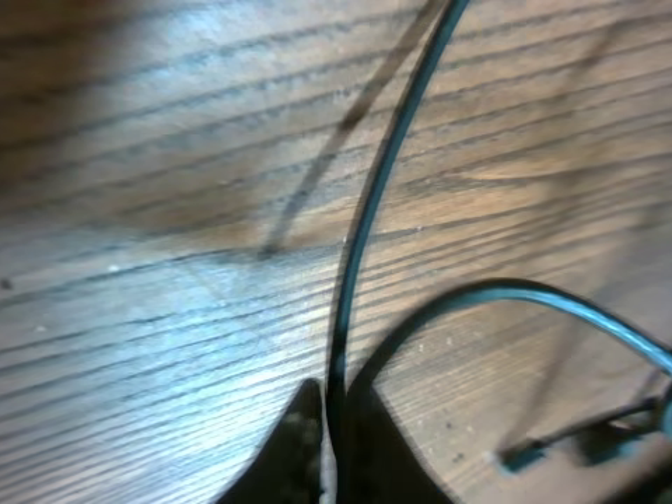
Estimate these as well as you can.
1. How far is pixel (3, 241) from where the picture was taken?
About 3.3in.
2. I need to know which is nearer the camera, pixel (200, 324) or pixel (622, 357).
Pixel (200, 324).
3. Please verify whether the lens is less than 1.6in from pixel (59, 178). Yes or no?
No.
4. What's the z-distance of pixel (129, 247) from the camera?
About 3.7in.
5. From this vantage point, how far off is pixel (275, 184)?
About 4.0in.
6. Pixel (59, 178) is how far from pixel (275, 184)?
About 1.6in.
